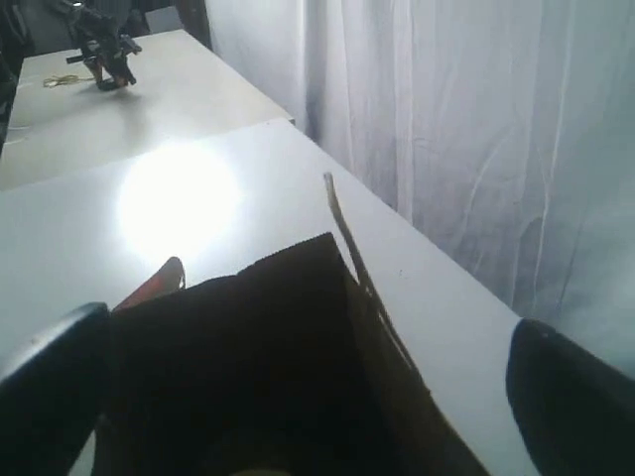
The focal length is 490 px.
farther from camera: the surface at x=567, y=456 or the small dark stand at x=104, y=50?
small dark stand at x=104, y=50

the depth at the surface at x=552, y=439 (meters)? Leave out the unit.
0.101

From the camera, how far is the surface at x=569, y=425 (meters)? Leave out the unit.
0.096

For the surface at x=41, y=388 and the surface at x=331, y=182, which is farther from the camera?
surface at x=331, y=182

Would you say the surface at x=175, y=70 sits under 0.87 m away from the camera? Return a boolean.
false

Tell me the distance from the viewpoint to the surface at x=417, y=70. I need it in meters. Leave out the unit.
0.829

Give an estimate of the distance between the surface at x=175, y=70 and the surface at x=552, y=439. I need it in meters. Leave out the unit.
1.868

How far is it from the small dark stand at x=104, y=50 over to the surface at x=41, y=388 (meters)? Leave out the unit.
1.565

